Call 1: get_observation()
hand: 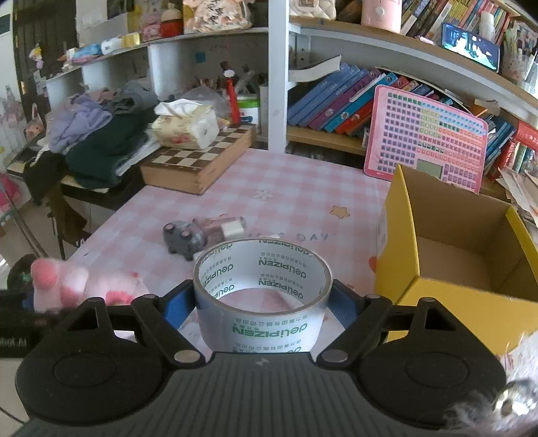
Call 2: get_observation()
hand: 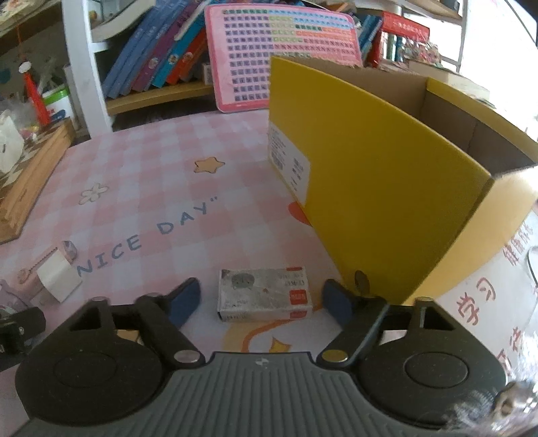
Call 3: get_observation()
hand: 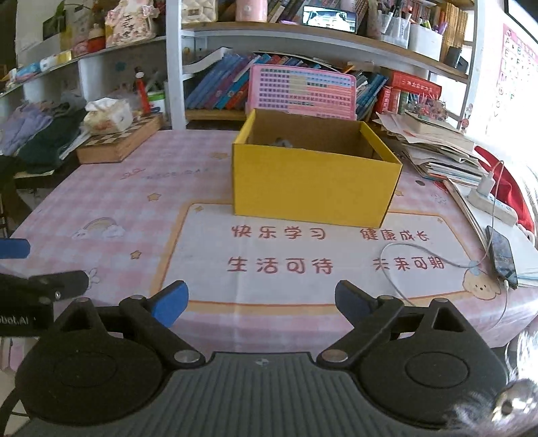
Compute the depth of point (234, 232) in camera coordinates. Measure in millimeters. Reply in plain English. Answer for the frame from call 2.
Relative to the camera, point (234, 232) sits at a depth of 206 mm.
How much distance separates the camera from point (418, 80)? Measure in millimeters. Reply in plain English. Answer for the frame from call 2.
Along the camera's viewing axis, point (418, 80) is 244 mm out.
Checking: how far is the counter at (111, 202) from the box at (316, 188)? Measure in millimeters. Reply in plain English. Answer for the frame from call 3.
The distance separating the counter at (111, 202) and the box at (316, 188) is roughly 364 mm.
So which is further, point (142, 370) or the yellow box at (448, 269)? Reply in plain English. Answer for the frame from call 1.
In terms of distance to the camera, between point (142, 370) and the yellow box at (448, 269) the larger belongs to the yellow box at (448, 269).
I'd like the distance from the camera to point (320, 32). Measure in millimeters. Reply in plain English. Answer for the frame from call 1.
In camera coordinates, point (320, 32) has a depth of 482 mm.
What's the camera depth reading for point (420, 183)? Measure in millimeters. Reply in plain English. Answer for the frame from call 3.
Point (420, 183) appears at a camera distance of 531 mm.
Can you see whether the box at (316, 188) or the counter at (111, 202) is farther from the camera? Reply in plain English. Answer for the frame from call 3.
Checking the box at (316, 188) against the counter at (111, 202), the farther from the camera turns out to be the counter.
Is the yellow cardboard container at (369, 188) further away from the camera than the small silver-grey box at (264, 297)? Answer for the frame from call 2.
no
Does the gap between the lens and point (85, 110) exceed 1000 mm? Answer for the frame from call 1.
no
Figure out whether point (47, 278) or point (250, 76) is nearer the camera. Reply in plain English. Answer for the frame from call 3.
Of point (250, 76) and point (47, 278), nearest the camera position is point (47, 278).
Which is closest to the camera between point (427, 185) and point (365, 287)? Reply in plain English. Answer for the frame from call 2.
Between point (427, 185) and point (365, 287), the one that comes first in depth is point (427, 185).
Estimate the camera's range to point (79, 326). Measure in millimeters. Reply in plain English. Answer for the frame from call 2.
Measured from the camera, point (79, 326) is 60 mm away.
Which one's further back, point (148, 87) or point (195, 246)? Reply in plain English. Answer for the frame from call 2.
Comparing point (148, 87) with point (195, 246), the object at greater depth is point (148, 87).
